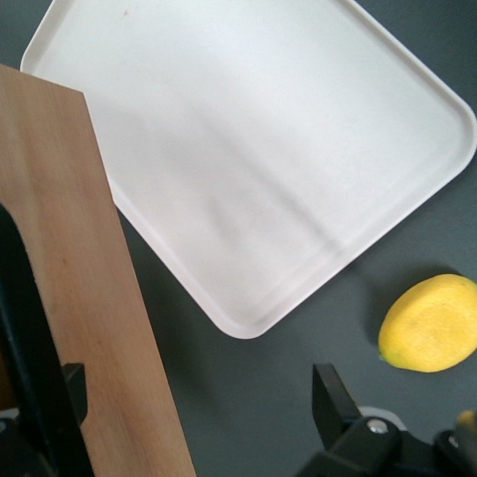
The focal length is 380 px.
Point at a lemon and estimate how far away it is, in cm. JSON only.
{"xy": [434, 323], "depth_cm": 27.1}
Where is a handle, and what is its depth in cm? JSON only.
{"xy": [2, 288], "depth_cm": 10.2}
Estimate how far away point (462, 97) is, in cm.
27.4
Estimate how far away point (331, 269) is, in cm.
32.5
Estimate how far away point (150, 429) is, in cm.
19.1
